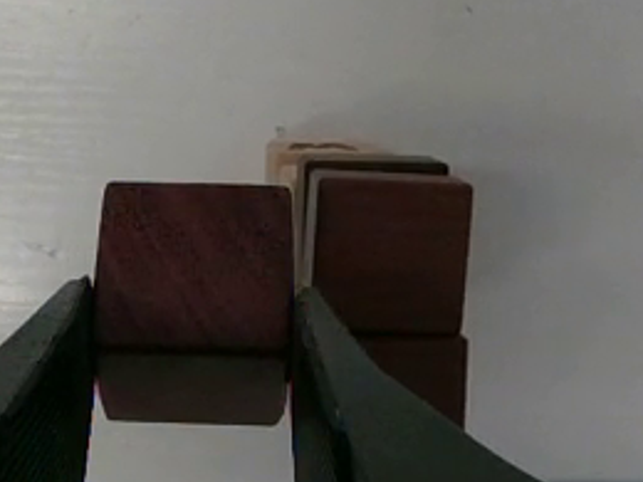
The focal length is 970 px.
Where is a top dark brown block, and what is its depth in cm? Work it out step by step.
Pixel: (194, 258)
Edge pixels: (98, 265), (290, 271)
Size in pixels = √((290 - 98)² + (271 - 265)²) = 192 px
Actual size ≈ 2.9 cm
Distance = focal length × actual size / size in pixels = 970 × 2.9 / 192 = 14.7 cm
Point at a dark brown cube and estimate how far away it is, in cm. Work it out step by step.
Pixel: (387, 233)
Edge pixels: (384, 333), (390, 175)
Size in pixels = √((390 - 384)² + (333 - 175)²) = 158 px
Actual size ≈ 3.0 cm
Distance = focal length × actual size / size in pixels = 970 × 3.0 / 158 = 18.4 cm
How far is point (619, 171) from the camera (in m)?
0.290
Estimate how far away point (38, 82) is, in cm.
27.9
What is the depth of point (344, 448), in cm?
8.4
